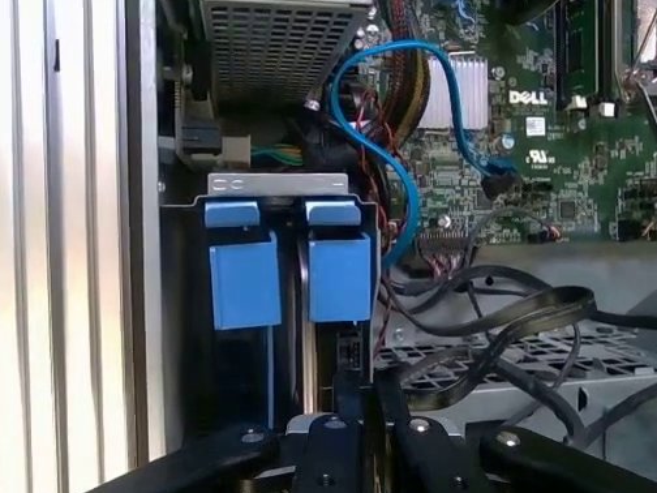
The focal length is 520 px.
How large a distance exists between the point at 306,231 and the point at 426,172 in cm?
16.3

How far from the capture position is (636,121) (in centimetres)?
34.0

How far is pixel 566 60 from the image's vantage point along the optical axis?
31.8 cm

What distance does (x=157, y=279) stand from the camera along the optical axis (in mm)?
144

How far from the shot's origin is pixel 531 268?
1.122 feet

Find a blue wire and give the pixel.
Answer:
(391,155)

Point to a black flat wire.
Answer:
[492, 318]

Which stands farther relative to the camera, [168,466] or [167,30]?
[167,30]

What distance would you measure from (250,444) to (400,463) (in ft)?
0.10

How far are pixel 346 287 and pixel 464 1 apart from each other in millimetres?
231

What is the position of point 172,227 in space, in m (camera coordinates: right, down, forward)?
(-0.048, -0.006, 0.158)

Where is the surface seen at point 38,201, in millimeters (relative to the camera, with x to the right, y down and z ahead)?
(-164, -25, 287)

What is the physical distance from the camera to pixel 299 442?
0.11 meters

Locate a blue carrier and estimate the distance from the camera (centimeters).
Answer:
(340, 275), 16.6 centimeters

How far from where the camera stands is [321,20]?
0.549 ft

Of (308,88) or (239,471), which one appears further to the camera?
(308,88)

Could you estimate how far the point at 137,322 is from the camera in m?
0.15

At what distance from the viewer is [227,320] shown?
0.521 feet

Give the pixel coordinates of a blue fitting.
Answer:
(245, 278)

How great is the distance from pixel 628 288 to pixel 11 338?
39.3 cm

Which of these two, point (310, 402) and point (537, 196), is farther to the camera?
point (537, 196)
